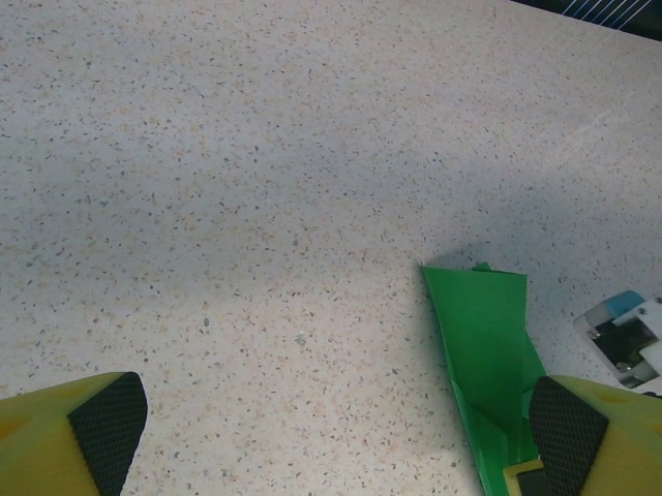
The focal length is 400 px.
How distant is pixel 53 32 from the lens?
301mm

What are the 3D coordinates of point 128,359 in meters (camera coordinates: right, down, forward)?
(-0.121, 0.067, 0.240)

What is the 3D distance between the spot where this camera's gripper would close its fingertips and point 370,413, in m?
0.20

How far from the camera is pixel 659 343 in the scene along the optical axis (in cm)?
18.7

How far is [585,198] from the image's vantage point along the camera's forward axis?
42.7 centimetres

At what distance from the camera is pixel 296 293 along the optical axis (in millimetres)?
288

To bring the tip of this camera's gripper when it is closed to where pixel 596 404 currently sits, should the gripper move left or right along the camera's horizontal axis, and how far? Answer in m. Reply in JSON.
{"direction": "right", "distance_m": 0.048}

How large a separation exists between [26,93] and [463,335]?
35.1 centimetres

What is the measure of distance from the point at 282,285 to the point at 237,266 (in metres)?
0.04

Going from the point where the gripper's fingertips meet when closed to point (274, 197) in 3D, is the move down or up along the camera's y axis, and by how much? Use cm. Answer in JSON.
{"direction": "up", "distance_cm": 7.2}

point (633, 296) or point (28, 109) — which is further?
point (28, 109)

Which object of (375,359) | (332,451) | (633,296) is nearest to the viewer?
(633,296)

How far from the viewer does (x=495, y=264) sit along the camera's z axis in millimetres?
355

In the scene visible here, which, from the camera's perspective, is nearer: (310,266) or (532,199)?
(310,266)

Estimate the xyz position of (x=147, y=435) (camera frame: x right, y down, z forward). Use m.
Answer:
(-0.105, 0.108, 0.229)

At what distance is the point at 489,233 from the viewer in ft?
1.20

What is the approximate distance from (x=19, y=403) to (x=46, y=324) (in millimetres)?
193

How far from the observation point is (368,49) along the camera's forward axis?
1.324ft

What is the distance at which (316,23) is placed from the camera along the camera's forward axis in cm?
39.3

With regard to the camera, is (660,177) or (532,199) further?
(660,177)

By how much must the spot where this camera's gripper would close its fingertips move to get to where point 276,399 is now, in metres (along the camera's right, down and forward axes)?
(-0.036, 0.063, 0.165)

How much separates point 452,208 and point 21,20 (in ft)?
1.21

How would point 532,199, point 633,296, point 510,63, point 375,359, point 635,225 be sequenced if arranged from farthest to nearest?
1. point 510,63
2. point 635,225
3. point 532,199
4. point 375,359
5. point 633,296

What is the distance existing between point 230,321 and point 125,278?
0.234 ft

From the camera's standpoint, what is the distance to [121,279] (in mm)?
254

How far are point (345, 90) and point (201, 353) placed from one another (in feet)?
0.86

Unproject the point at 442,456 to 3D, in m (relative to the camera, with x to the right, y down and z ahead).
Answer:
(0.077, 0.146, 0.278)
